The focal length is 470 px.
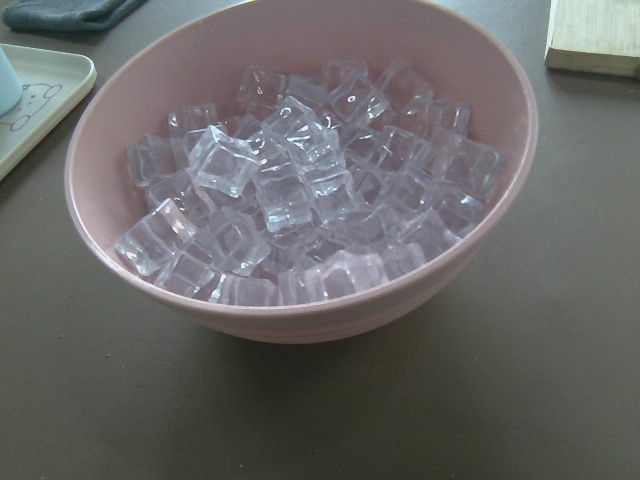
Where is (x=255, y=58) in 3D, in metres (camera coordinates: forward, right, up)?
(0.268, -0.037, 0.106)

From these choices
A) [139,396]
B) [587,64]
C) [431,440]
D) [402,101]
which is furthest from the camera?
[587,64]

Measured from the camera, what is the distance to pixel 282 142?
0.248 meters

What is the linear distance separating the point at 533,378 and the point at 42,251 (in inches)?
11.73

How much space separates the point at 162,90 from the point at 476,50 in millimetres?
164

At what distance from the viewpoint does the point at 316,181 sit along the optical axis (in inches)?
9.32

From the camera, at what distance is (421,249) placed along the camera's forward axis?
0.627ft

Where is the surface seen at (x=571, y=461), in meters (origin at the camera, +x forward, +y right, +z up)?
(0.198, 0.107, -0.094)

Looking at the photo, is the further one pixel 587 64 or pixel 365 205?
pixel 587 64

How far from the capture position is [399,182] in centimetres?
23.1

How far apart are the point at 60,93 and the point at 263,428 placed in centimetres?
34.1

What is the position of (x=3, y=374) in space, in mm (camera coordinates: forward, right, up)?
(253, -173, -72)

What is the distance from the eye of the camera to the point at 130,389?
24.0 cm

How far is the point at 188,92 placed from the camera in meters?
0.261

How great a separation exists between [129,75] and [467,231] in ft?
0.602

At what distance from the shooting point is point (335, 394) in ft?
0.740

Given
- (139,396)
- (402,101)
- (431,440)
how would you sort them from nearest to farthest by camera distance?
1. (431,440)
2. (139,396)
3. (402,101)

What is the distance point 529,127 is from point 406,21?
0.105 m

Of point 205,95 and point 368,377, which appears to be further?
point 205,95

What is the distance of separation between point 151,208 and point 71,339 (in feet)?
0.317

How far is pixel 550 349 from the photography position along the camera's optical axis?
226mm

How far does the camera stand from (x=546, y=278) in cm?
24.8

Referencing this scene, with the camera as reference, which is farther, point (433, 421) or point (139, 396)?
point (139, 396)
